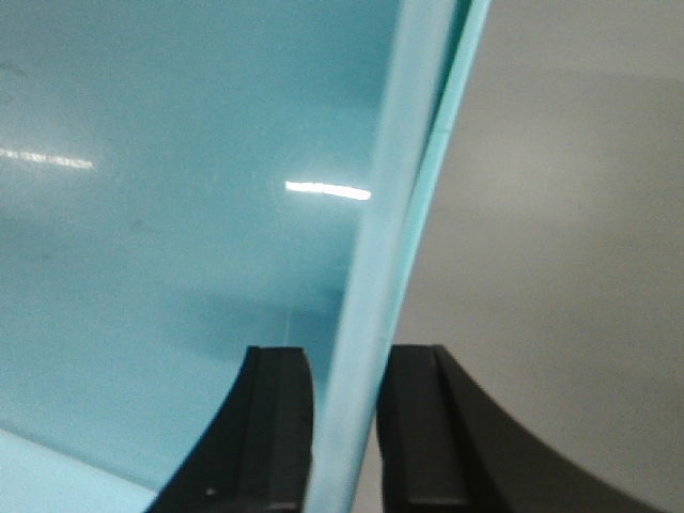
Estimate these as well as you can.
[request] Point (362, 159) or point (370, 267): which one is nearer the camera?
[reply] Point (370, 267)
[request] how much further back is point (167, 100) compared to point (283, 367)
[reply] 0.129 m
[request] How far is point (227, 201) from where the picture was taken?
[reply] 0.230 m
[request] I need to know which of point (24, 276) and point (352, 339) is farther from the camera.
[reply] Point (24, 276)
